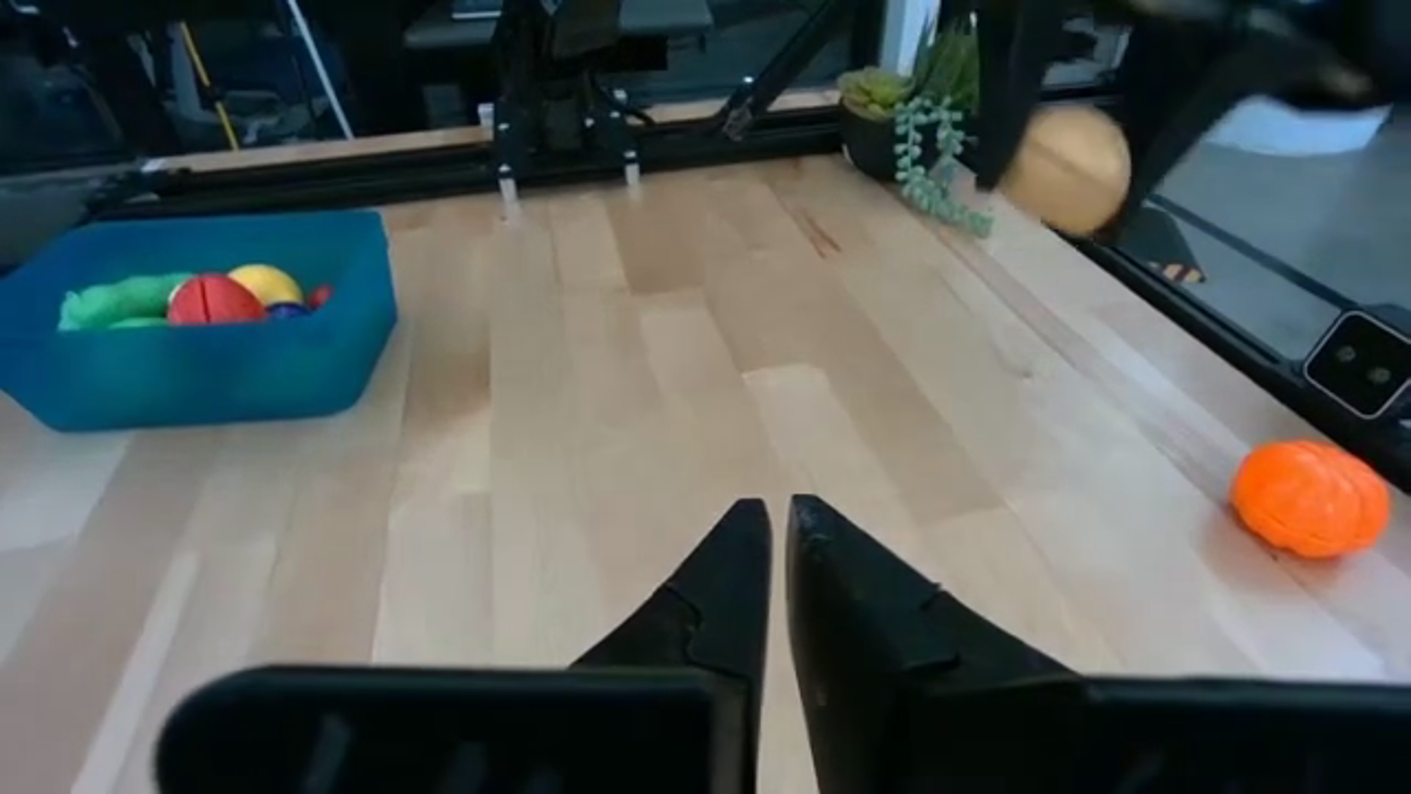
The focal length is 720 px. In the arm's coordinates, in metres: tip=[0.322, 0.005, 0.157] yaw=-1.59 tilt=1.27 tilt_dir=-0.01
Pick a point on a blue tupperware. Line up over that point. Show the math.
Blue tupperware: pixel (276, 367)
Going straight down, the gripper lands: below the image
Error right in the image ≈ -0.238 m
Error up in the image ≈ 0.223 m
Image right, in the arm's axes = (cos(yaw), sin(yaw)) = (cos(-1.59), sin(-1.59)) = (-0.019, -1.000)
Image up, in the arm's axes = (-sin(yaw), cos(yaw)) = (1.000, -0.019)
Move = error right * image right + error up * image up = -0.238 * (-0.019, -1.000) + 0.223 * (1.000, -0.019) = (0.228, 0.234) m
New position = tip + move = (0.322, 0.005) + (0.228, 0.234) = (0.550, 0.239) m
Length of the move = sqrt(0.228^2 + 0.234^2) = 0.327 m
Lined up before moving (within 0.02 m)? 0.327 >= 0.02, so no
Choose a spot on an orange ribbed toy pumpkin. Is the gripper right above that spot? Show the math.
Orange ribbed toy pumpkin: pixel (1310, 497)
Going straight down, the gripper lands: below the image
Error right in the image ≈ 0.230 m
Error up in the image ≈ 0.133 m
Image right, in the arm's axes = (cos(yaw), sin(yaw)) = (cos(-1.59), sin(-1.59)) = (-0.019, -1.000)
Image up, in the arm's axes = (-sin(yaw), cos(yaw)) = (1.000, -0.019)
Move = error right * image right + error up * image up = 0.230 * (-0.019, -1.000) + 0.133 * (1.000, -0.019) = (0.129, -0.233) m
New position = tip + move = (0.322, 0.005) + (0.129, -0.233) = (0.451, -0.228) m
Length of the move = sqrt(0.129^2 + (-0.233)^2) = 0.266 m
Lined up (within 0.02 m)? 0.266 >= 0.02, so no
